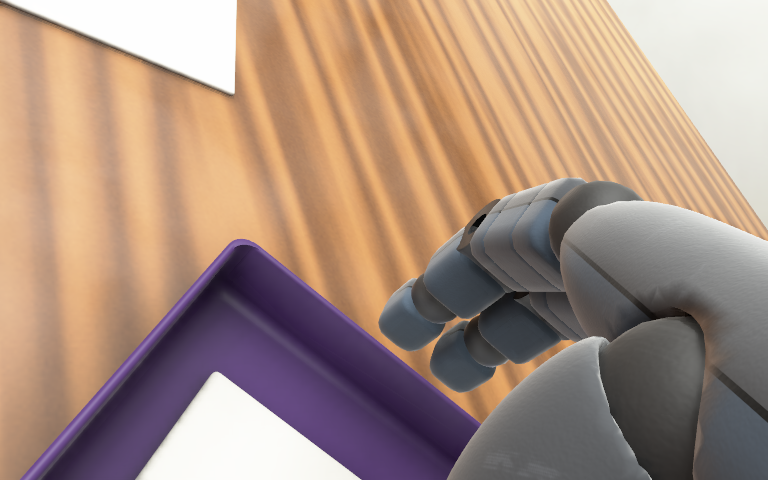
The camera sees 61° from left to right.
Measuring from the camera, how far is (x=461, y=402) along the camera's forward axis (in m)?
0.28

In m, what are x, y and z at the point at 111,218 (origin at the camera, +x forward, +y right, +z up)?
(0.231, -0.097, 0.008)

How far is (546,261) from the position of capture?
0.402 ft

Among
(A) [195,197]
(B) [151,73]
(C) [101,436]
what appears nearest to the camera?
(C) [101,436]

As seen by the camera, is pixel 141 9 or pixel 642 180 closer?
pixel 141 9

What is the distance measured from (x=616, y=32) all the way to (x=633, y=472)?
854mm

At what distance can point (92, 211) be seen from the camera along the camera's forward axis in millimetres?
228

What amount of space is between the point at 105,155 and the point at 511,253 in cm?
17.7

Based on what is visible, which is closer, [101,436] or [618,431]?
[618,431]

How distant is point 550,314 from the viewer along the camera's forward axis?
0.15 meters

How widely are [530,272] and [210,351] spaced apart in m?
0.13

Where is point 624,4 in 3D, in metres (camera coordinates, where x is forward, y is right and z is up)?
(1.416, 0.527, 0.516)

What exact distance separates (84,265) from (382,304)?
125 millimetres

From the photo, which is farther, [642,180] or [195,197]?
[642,180]

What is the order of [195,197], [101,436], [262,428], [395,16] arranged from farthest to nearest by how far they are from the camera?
[395,16], [195,197], [262,428], [101,436]

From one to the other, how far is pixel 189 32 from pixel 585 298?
27.3 cm

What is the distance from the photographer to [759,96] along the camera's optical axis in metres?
1.20

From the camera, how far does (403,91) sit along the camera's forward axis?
16.11 inches

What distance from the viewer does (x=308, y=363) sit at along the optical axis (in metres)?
0.24

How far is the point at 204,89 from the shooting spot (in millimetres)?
299

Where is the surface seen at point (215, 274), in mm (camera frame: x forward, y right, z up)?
(226, -59, -12)

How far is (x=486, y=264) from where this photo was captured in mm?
147

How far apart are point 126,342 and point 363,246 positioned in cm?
12.4
